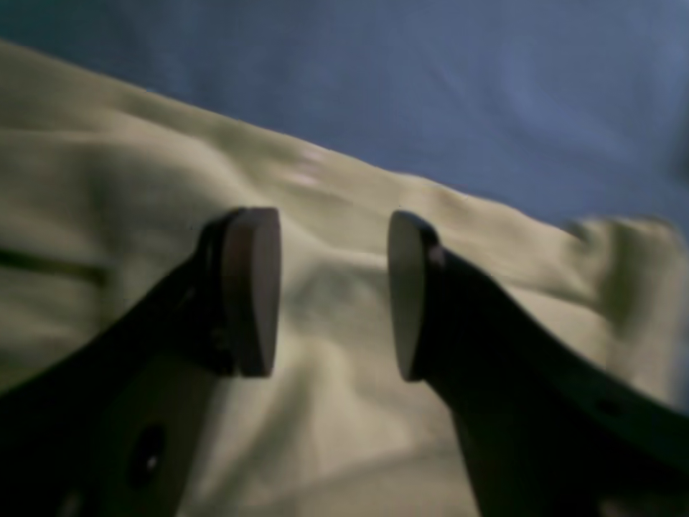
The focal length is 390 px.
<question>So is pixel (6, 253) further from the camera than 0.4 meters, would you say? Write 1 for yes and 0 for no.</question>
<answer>0</answer>
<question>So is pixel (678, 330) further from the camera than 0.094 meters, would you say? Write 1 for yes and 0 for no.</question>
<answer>1</answer>
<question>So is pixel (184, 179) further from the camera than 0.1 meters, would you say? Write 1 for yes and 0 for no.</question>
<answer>1</answer>
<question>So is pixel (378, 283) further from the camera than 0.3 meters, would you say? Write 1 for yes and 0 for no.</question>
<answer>0</answer>
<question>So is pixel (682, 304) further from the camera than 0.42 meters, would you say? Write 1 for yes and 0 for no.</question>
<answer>0</answer>
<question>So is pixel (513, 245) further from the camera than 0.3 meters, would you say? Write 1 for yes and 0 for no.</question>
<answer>0</answer>
